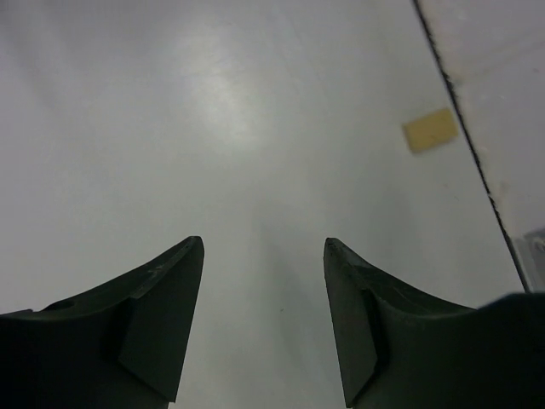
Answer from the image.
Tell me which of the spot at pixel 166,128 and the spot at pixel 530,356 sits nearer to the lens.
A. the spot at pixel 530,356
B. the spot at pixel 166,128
A.
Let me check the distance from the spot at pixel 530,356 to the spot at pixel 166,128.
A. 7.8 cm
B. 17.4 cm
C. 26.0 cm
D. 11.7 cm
C.
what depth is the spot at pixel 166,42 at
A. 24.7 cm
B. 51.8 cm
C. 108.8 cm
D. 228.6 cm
A.
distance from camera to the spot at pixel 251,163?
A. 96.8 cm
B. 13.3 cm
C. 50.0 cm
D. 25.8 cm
D.
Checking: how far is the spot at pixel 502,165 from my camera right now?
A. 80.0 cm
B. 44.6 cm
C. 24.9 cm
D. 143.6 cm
C.
